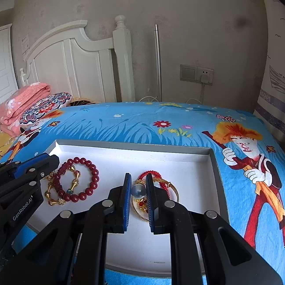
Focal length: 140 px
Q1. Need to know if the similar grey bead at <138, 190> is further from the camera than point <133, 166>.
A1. no

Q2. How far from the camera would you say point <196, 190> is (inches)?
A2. That's 6.6 in.

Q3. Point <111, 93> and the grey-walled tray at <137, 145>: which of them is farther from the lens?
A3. Point <111, 93> is the farther one.

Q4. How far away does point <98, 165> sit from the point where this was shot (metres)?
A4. Its depth is about 0.213 m.

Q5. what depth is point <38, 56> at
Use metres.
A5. 0.782 m.

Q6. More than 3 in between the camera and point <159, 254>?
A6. yes

